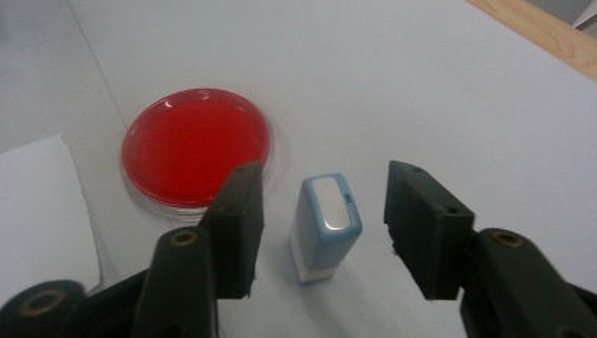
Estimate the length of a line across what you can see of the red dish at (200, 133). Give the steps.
Physical span: about 7.4 cm
Edges: (137, 187), (249, 102)
Span in the image = sqrt((249 - 137)^2 + (187 - 102)^2) = 141 px
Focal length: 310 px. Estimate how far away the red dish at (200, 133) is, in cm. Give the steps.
Distance from the camera = focal length * physical span / span in the image = 310 * 7.4 / 141 = 16.3 cm
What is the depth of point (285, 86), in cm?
20.7
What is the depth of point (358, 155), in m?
0.180
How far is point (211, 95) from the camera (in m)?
0.179
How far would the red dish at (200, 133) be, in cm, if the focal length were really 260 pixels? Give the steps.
Distance from the camera = focal length * physical span / span in the image = 260 * 7.4 / 141 = 13.6 cm
